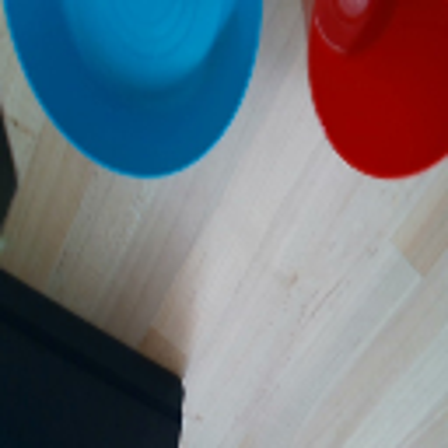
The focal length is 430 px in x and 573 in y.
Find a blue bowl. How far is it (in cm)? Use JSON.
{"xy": [134, 120], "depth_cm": 23.1}
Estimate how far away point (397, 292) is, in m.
0.29
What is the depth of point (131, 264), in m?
0.29
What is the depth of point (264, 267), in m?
0.29
